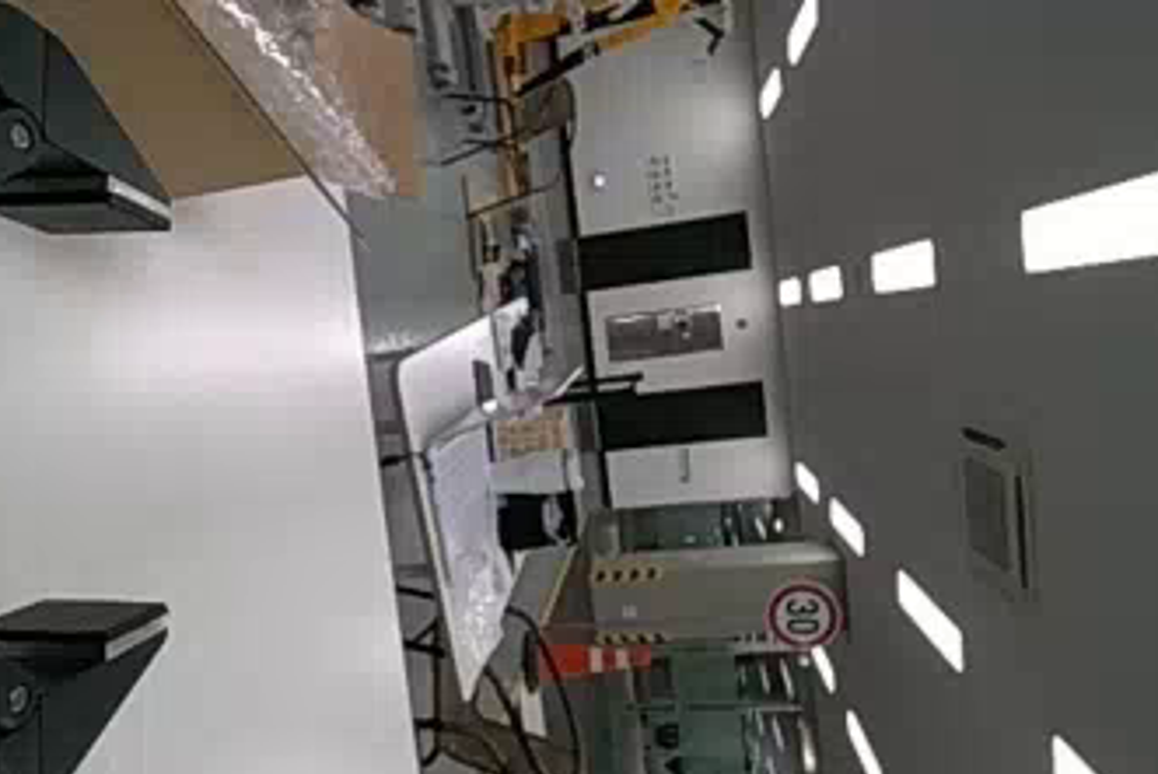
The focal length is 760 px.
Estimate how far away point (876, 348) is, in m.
5.837
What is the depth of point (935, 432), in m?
4.699
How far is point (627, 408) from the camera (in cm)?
1055.5
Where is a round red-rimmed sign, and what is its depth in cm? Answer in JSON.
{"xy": [802, 614], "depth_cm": 476.4}
